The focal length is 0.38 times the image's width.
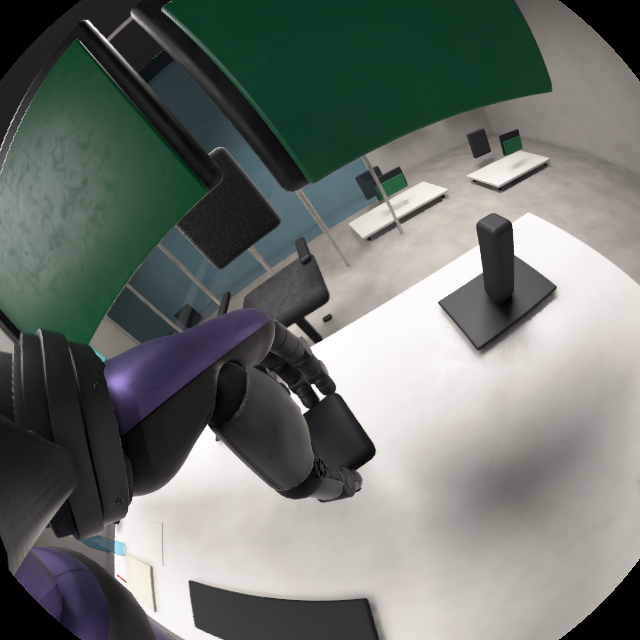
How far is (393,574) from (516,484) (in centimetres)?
21.0

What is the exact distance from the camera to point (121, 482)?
50 millimetres

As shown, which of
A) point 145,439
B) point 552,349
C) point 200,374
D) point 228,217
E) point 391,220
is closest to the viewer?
point 145,439

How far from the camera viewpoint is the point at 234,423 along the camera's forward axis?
0.112 m

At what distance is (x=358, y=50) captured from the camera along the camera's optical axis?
11.4 centimetres

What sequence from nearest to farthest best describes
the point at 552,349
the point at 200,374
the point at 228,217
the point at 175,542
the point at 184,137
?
the point at 200,374 < the point at 184,137 < the point at 552,349 < the point at 175,542 < the point at 228,217

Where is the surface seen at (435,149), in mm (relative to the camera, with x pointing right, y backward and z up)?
(1761, -2728, 2599)

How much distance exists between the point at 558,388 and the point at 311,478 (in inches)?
14.67

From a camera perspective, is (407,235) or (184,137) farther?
(407,235)

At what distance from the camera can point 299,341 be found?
26.5 cm

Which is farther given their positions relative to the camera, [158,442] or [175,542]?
[175,542]

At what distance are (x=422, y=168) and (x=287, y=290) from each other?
3014 mm

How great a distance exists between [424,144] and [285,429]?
13.159 ft

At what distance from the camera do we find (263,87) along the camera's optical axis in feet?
0.431

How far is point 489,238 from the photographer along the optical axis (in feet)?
0.894

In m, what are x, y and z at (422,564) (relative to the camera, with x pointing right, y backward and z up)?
(0.139, -0.182, -0.331)

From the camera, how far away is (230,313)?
0.170 m

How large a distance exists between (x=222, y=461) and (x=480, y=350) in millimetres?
613

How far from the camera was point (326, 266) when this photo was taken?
233.0 cm

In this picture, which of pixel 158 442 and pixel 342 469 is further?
pixel 342 469

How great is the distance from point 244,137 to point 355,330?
44.4 cm

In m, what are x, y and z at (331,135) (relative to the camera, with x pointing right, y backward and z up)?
(0.010, -0.170, 0.164)

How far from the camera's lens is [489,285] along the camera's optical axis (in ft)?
1.137
